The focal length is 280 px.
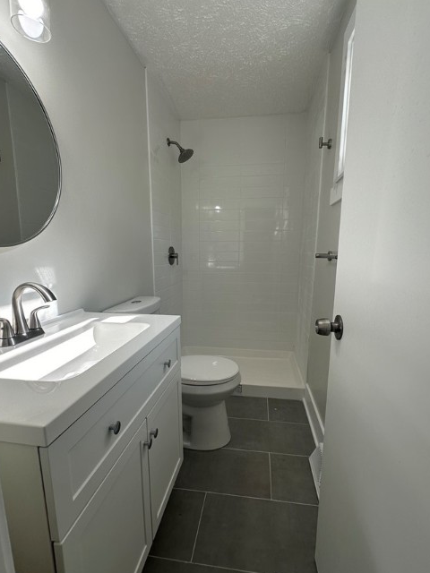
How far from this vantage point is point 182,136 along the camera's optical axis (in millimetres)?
2802

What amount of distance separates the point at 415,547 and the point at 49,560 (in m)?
0.65

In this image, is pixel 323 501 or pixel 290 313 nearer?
pixel 323 501

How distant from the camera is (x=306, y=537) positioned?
43.5 inches

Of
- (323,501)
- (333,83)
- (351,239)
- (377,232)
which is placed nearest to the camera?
(377,232)

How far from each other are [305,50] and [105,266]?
1.79m

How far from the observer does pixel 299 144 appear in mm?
2618

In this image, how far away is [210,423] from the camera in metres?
1.62

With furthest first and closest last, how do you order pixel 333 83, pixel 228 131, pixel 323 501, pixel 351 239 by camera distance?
pixel 228 131
pixel 333 83
pixel 323 501
pixel 351 239

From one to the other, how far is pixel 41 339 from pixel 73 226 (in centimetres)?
55

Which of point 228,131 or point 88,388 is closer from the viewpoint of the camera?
point 88,388

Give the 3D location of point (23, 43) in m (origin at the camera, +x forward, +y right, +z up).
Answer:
(1.00, -0.65, 0.82)

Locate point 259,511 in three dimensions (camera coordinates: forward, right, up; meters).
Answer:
(1.22, 0.20, -1.03)

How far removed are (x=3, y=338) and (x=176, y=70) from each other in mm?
2045

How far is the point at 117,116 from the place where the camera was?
1.62m

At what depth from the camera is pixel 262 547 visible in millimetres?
1068

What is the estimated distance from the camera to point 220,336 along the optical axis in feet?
9.74

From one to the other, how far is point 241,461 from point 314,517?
44 centimetres

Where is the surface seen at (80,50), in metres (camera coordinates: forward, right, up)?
(1.30, -0.60, 1.05)

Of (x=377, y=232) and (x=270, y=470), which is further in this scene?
(x=270, y=470)

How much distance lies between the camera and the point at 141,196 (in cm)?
195

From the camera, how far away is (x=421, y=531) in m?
0.37

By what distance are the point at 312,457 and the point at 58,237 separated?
5.51ft
